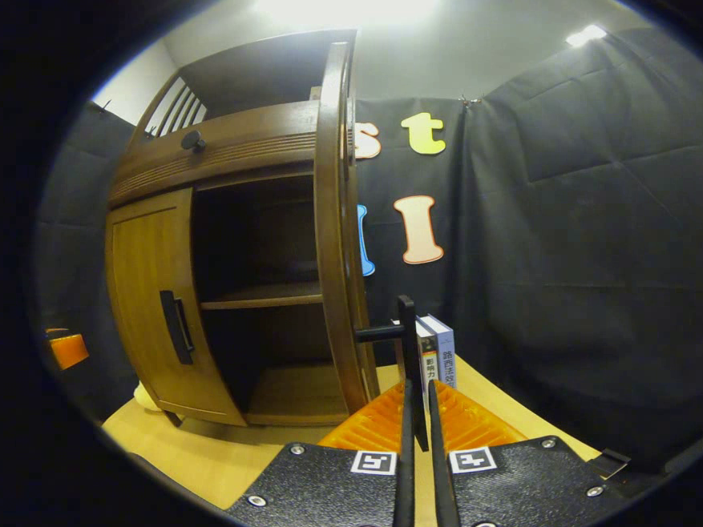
Prompt: Quick check: how far is the point at x=491, y=312 from the point at x=604, y=397? Report lengths in centimeters.
Response: 52.6 cm

Prompt: Quick check: how far is the point at x=268, y=333 from the point at x=325, y=400? Report lengths in centimeters.
Response: 30.4 cm

Prompt: Quick check: how far is the point at x=556, y=297 from the point at x=534, y=372? Report lengths in centimeters.
Response: 30.1 cm

Prompt: In this picture, how far from the camera is the point at x=594, y=402? Report lengths in centimeters.
Response: 35.8 cm

